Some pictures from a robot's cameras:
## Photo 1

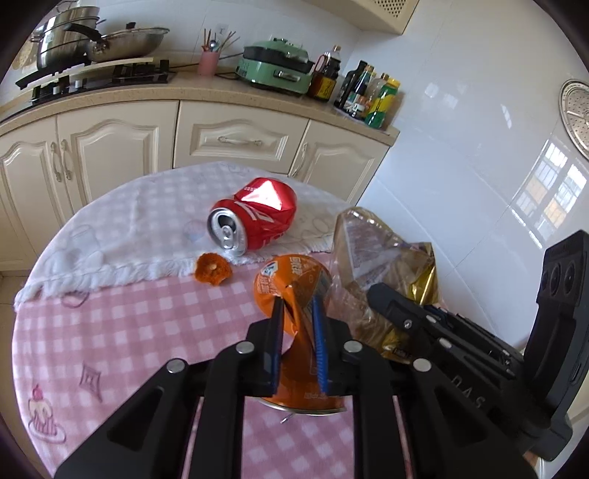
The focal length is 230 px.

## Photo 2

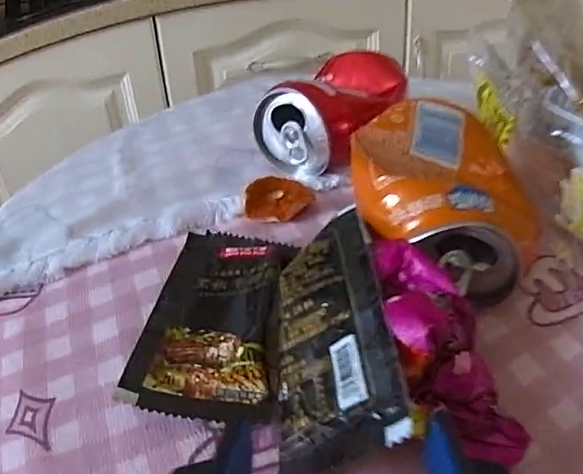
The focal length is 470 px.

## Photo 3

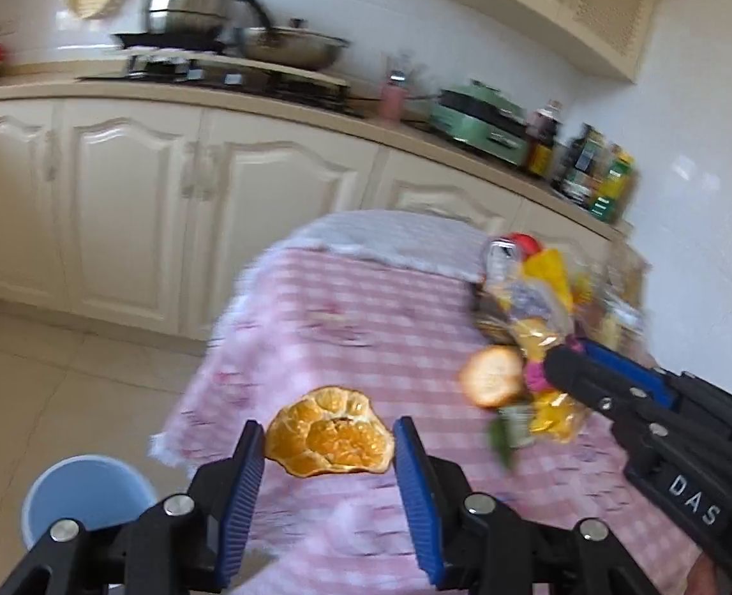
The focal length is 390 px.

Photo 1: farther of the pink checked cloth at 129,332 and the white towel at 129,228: the white towel
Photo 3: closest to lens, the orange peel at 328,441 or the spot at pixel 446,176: the orange peel at 328,441
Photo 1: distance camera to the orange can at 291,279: 5.1in
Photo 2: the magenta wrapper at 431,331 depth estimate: 4.9in
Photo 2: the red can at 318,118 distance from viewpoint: 9.5in
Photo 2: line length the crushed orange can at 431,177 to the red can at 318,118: 3.7in
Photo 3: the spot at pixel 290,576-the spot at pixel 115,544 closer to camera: the spot at pixel 115,544
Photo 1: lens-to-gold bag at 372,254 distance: 6.5in
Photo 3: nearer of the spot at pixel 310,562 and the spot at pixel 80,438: the spot at pixel 310,562
